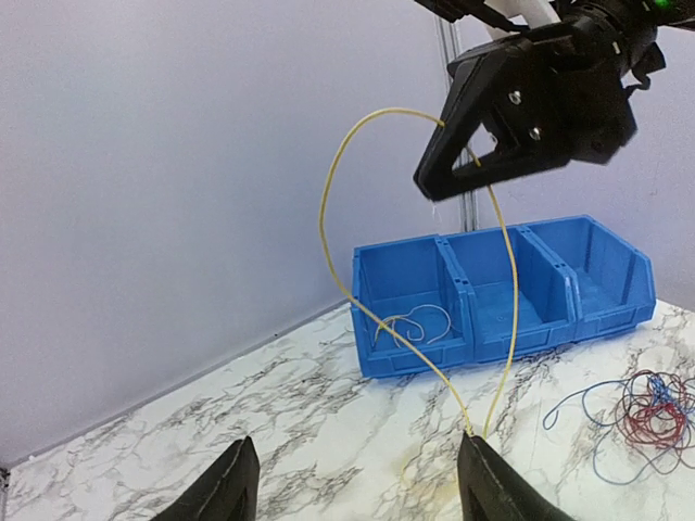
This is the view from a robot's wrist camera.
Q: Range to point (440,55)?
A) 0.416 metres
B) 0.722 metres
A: B
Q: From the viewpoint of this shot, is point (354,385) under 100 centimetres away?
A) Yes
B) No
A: A
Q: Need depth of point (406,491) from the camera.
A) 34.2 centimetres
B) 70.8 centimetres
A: A
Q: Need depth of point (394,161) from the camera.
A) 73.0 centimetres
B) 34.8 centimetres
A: A
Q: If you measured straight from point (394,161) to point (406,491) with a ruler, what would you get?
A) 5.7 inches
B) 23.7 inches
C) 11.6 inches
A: B
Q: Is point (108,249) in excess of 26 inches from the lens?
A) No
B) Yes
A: A
